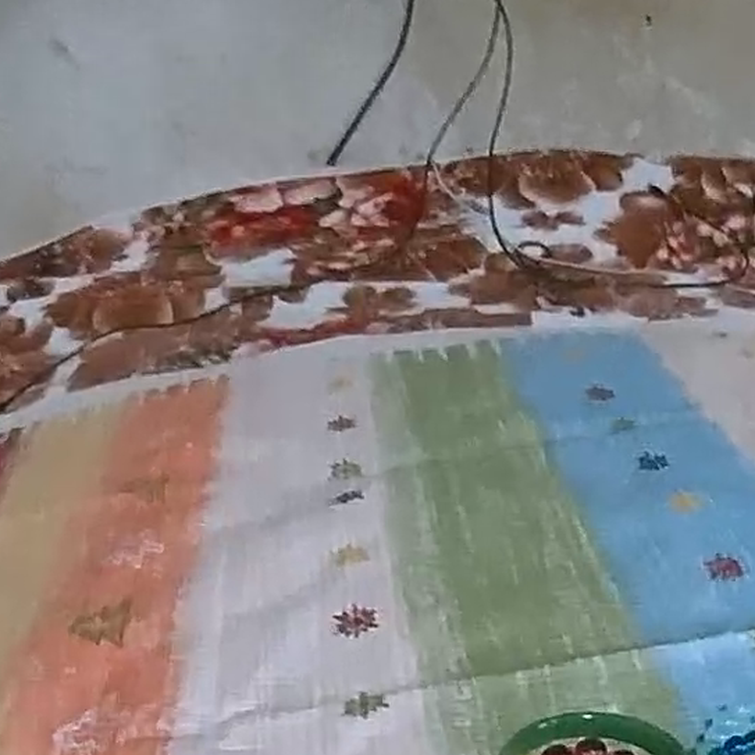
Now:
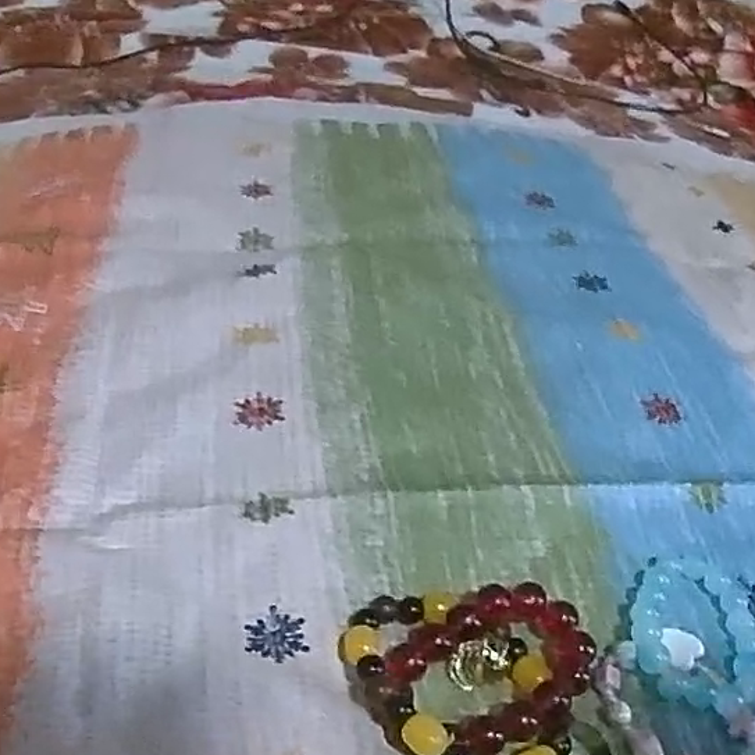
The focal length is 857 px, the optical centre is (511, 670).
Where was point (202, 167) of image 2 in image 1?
[291, 408]
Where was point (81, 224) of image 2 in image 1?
[187, 470]
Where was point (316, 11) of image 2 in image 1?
[378, 246]
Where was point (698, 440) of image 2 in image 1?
out of view
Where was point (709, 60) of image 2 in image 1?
[746, 224]
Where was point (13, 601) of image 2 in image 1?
out of view
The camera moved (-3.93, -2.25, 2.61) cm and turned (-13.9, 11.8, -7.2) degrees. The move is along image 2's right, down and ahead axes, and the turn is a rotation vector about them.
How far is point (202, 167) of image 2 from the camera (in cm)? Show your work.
Same point in image 1: (291, 408)
Lens distortion: too large to triangulate
Depth by eye ≈ 46.6 cm
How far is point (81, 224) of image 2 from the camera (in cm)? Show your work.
Same point in image 1: (187, 470)
Lens distortion: too large to triangulate
Depth by eye ≈ 40.9 cm
